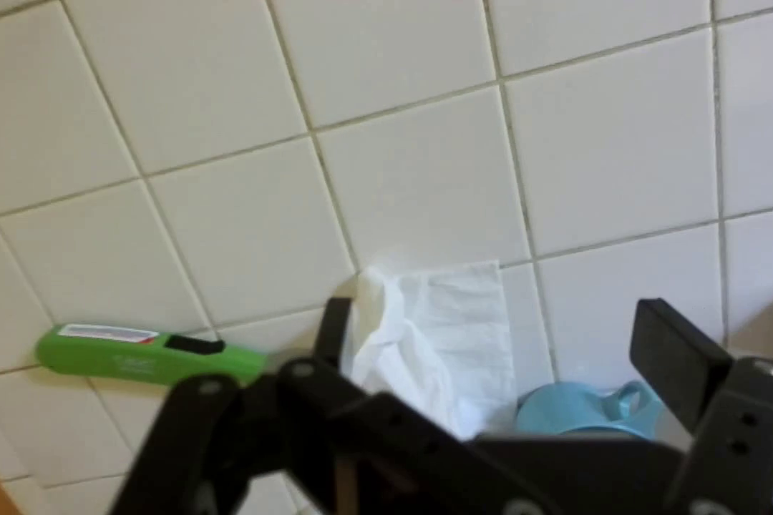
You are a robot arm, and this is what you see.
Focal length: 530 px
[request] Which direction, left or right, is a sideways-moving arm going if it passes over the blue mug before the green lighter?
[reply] Left.
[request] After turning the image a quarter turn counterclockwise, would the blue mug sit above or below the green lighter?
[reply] Above.
